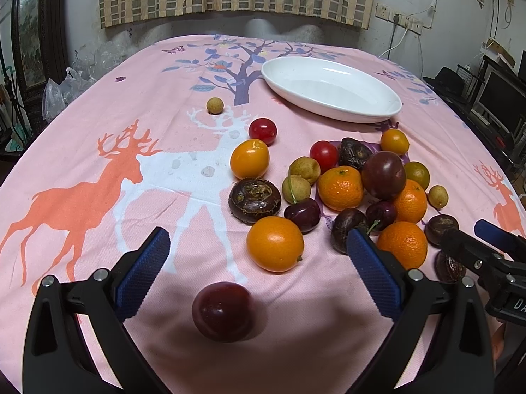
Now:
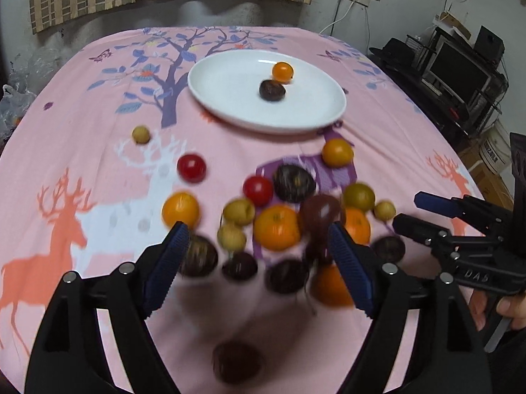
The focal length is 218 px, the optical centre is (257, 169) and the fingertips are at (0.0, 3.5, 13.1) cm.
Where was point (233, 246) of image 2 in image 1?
[298, 192]
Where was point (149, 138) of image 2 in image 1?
[222, 110]
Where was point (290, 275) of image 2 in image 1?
[353, 225]
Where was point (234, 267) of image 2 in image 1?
[298, 211]
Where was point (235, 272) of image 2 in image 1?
[298, 215]
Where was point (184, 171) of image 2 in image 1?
[256, 133]
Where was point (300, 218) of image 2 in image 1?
[364, 177]
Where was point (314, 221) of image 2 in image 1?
[378, 174]
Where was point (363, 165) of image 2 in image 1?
[417, 158]
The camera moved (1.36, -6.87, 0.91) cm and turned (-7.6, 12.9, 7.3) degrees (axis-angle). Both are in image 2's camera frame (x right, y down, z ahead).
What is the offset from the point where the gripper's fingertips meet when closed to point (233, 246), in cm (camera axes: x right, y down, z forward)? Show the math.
Match in image 1: (298, 192)
Lens distortion: small
Without the rotation = (298, 192) rotated by (7.6, -12.9, -7.3) degrees = (249, 161)
Parallax in y = 161 − 246 = -85 px
Pixels from centre = 161 − 169 = -8 px
Depth = (focal length × move down − pixels from centre × move ahead) ÷ parallax = (218 × (-6.87) − (-8) × 0.91) ÷ (-85) = (-1497.66 − (-7.28)) ÷ (-85) = -1490.38 ÷ (-85) = 17.5 cm
Right of the camera ≈ -2.0 cm
Down from the camera ≈ 6.6 cm
Offset = (right, down, depth) − fingertips = (-2.0, 6.6, 17.5) − (0.0, 3.5, 13.1) = (-2.0, 3.1, 4.4) cm
Between the fingers? no
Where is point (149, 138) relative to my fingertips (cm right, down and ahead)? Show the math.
Match in image 1: (222, 110)
Lens distortion: large, but it has little effect on this depth
Without the rotation = (222, 110) rotated by (7.6, -12.9, -7.3) degrees = (155, 81)
Parallax in y = 81 − 138 = -57 px
Pixels from centre = 81 − 169 = -88 px
Depth = (focal length × move down − pixels from centre × move ahead) ÷ parallax = (218 × (-6.87) − (-88) × 0.91) ÷ (-57) = (-1497.66 − (-80.08)) ÷ (-57) = -1417.58 ÷ (-57) = 24.9 cm
Right of the camera ≈ -13.7 cm
Down from the camera ≈ -3.9 cm
Offset = (right, down, depth) − fingertips = (-13.7, -3.9, 24.9) − (0.0, 3.5, 13.1) = (-13.7, -7.4, 11.8) cm
Between the fingers? no
